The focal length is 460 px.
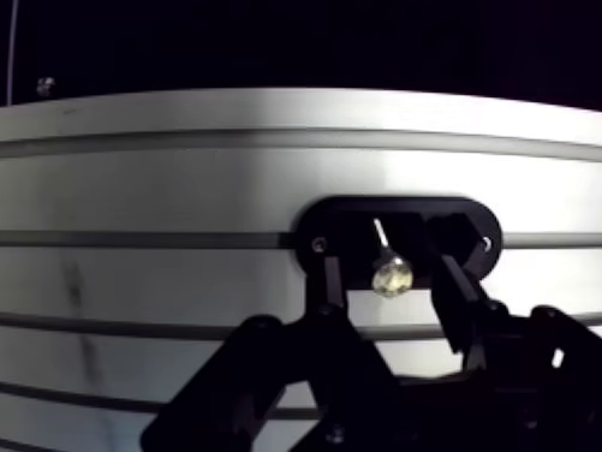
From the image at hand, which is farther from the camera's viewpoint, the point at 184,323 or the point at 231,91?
the point at 184,323

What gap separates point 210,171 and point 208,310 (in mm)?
71

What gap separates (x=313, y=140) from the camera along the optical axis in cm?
22.2

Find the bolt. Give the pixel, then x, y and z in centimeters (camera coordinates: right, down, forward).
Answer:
[391,277], at (3.5, 2.0, 17.5)

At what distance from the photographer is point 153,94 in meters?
0.212

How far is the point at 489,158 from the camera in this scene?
0.219 meters

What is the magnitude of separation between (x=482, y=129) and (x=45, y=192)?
9.07 inches

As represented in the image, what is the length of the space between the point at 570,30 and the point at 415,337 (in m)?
0.193

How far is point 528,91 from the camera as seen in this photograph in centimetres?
21.4

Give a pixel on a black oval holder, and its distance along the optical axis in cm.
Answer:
[337, 225], 21.6 cm

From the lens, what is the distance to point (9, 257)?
0.226 metres

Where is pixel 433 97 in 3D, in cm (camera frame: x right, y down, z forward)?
(6.4, -6.3, 21.3)

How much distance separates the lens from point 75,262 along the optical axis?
0.744 feet

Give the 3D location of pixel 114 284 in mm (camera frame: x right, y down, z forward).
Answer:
(-99, 31, 229)

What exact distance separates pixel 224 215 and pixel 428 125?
0.358 feet

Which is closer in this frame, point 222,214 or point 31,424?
point 222,214

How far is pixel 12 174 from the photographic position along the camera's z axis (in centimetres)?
21.7

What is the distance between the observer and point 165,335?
0.238m
